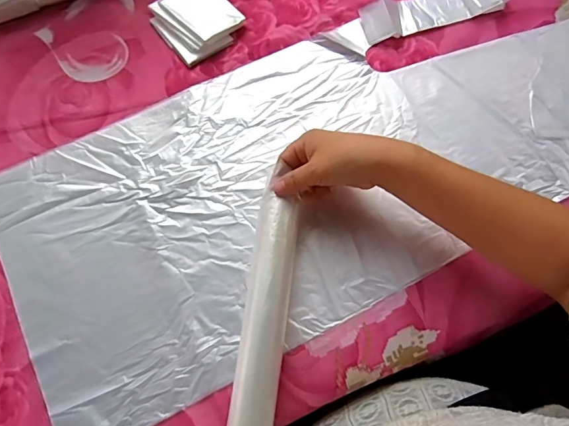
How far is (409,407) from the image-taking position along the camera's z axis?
1.296 ft

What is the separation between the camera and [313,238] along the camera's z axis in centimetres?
44.8

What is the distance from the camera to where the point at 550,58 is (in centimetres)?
47.2

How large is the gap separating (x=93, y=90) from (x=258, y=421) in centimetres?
40.2

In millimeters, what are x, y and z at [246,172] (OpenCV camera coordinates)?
(-40, -45, 471)

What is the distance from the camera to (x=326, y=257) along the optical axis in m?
0.439

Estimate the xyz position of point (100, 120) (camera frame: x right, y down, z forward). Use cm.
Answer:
(-20.7, -10.6, 50.3)

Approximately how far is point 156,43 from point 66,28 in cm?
11.2

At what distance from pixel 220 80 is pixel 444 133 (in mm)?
265

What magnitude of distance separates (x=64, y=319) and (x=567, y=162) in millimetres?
554

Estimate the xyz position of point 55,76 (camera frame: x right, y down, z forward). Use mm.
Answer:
(-264, -160, 518)

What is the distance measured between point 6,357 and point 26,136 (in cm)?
23.3

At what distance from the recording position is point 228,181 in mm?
470

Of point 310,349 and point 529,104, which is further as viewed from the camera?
point 529,104

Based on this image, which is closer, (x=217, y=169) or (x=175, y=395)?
(x=175, y=395)

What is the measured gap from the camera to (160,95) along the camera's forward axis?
1.647 ft

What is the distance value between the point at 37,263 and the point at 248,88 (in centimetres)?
28.7

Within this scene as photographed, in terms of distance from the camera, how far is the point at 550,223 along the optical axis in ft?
1.044

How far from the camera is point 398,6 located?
496 millimetres

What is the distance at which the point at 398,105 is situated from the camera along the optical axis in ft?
1.562

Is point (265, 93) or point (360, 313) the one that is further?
point (265, 93)
